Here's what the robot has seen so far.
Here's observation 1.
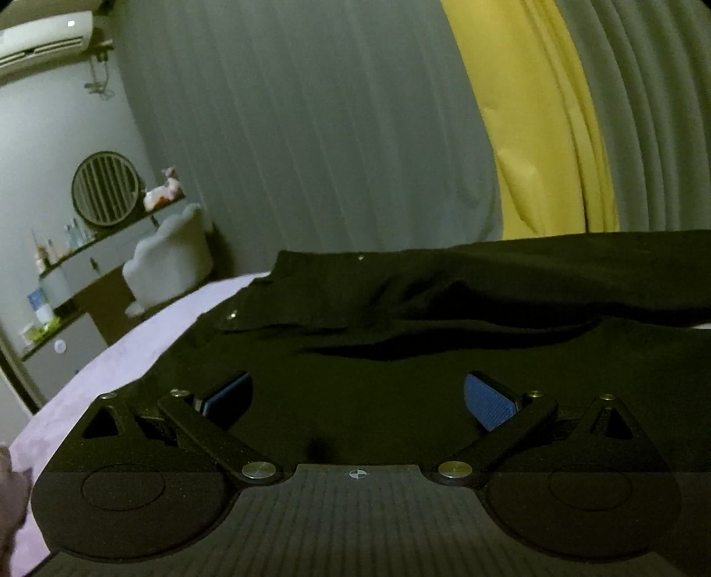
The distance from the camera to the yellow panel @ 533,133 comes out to 0.669 m.
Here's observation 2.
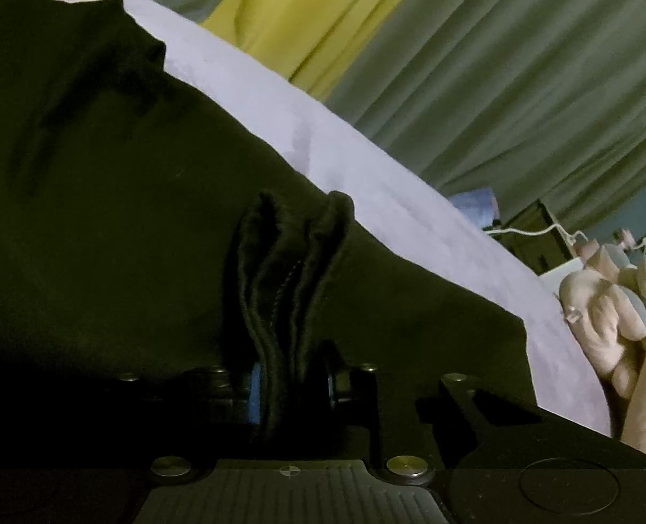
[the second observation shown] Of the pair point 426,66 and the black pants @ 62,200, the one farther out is point 426,66.
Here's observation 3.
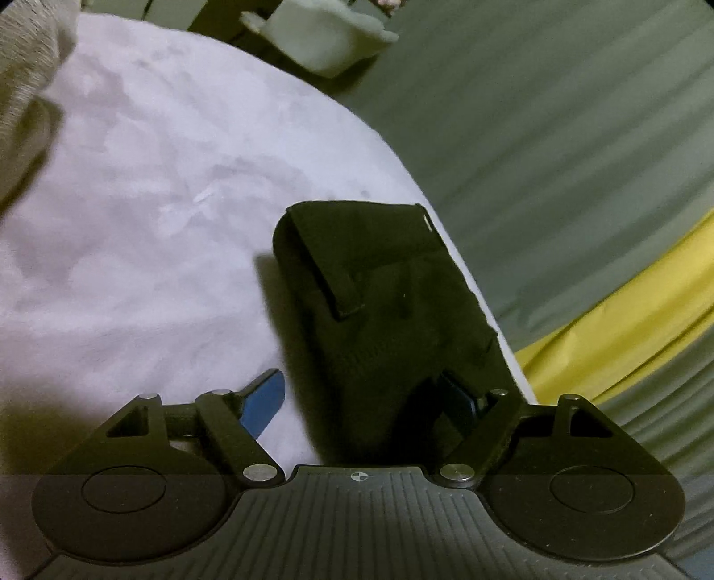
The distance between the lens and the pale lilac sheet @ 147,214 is 0.151 m.
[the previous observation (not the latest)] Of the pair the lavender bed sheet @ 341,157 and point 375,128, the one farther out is point 375,128.
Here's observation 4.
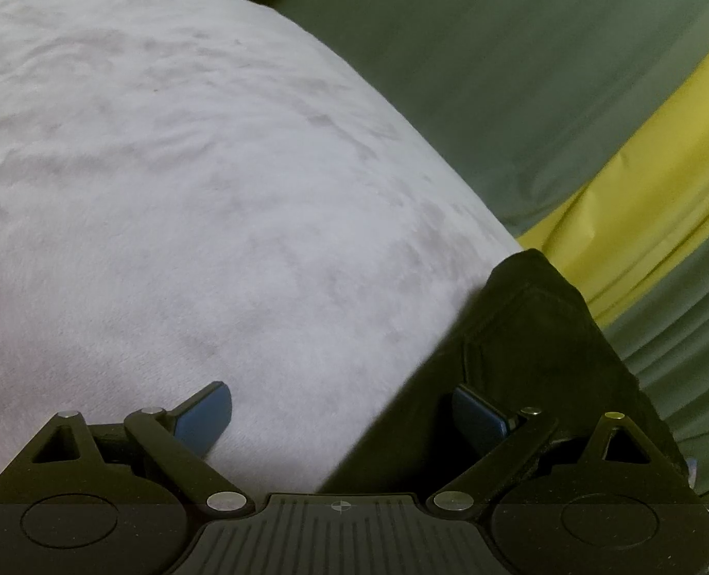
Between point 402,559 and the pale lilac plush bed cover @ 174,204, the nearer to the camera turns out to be point 402,559.
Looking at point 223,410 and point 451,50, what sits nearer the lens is point 223,410.
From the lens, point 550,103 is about 0.831 m away.
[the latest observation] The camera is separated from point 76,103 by 0.187 m.
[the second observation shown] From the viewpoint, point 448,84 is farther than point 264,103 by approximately 0.739 m.
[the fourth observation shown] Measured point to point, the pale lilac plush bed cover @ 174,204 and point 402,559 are 0.191 m apart.
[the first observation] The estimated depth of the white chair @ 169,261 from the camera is 1.356 m.
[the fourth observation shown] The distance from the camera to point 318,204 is 0.250 m.
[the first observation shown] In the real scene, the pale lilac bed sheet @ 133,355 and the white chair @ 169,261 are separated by 1.050 m, point to point.
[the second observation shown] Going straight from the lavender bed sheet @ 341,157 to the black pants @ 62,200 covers 0.227 m.
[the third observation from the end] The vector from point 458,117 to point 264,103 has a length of 1.005 m.
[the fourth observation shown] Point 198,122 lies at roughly 0.236 m from the camera.
